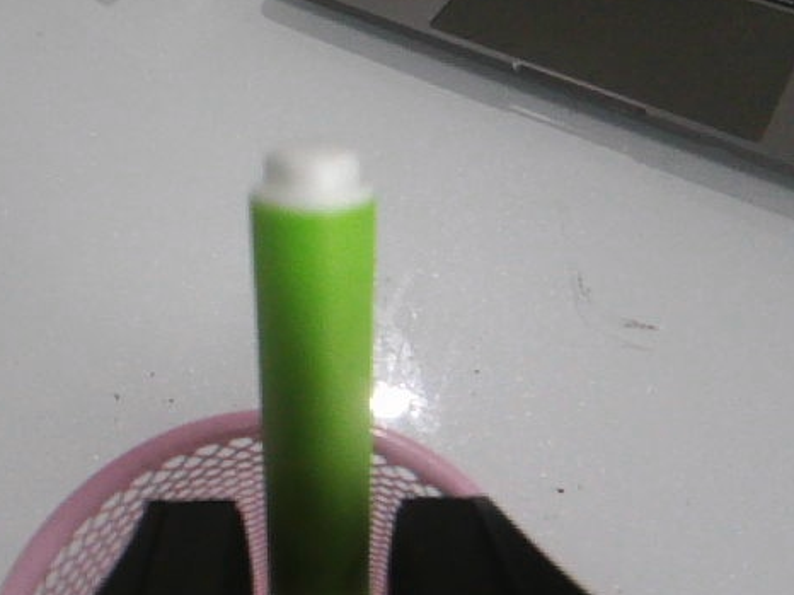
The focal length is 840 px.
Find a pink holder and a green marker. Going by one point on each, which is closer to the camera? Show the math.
Pink holder: at (212, 457), depth ~ 19.3 cm
Green marker: at (314, 212), depth ~ 8.6 cm
Depths: 8.6 < 19.3
Closer to the camera: green marker
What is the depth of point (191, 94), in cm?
34.6
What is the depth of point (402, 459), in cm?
16.0
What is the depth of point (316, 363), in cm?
9.4
